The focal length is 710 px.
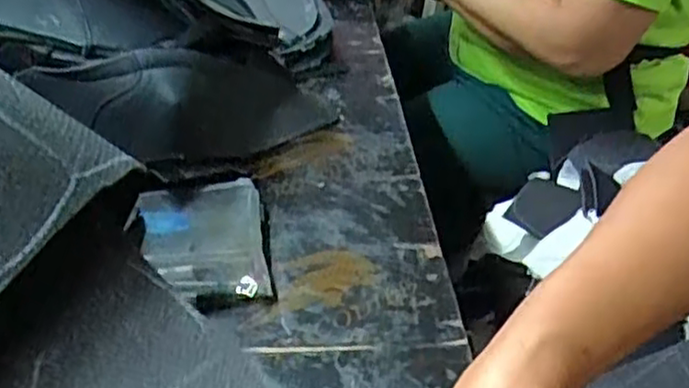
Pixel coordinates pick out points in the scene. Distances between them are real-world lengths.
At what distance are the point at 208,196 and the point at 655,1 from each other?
524 millimetres

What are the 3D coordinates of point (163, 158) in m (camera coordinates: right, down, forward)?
(-0.140, -0.027, 0.545)

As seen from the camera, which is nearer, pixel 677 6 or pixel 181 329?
pixel 181 329

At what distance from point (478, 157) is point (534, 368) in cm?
65.7

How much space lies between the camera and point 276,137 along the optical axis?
2.068ft

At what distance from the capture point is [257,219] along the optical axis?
52.8 cm

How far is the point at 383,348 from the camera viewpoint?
0.449 meters

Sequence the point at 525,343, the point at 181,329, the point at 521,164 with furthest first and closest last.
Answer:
the point at 521,164, the point at 181,329, the point at 525,343

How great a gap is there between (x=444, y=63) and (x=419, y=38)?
0.086 meters

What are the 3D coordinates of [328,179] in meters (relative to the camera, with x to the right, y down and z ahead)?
(-0.014, -0.012, 0.596)

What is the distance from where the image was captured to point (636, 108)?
0.861m

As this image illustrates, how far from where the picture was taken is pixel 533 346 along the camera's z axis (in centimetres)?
30.1

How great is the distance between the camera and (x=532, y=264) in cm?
70.2

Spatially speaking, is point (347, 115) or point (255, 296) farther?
point (347, 115)

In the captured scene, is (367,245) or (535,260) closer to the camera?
(367,245)

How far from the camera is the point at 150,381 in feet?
1.137

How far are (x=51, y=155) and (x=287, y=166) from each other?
10.86 inches

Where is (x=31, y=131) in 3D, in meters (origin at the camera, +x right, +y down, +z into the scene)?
(-0.155, -0.031, 0.350)

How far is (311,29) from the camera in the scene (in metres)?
0.757

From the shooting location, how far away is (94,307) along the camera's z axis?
36.2 centimetres

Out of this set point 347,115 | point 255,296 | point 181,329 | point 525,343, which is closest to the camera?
point 525,343

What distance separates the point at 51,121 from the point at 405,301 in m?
0.254

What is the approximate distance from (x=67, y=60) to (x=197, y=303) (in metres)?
0.212
